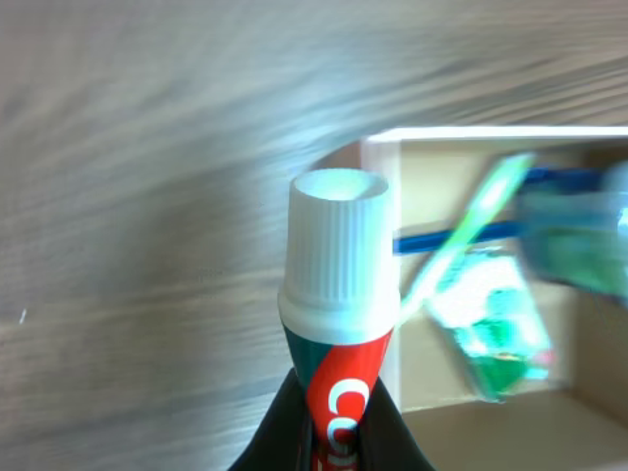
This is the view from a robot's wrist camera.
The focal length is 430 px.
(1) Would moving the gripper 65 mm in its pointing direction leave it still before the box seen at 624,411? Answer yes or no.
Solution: Yes.
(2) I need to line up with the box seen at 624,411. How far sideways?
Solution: The sideways correction needed to align the end effector with the box seen at 624,411 is 7.4 in right.
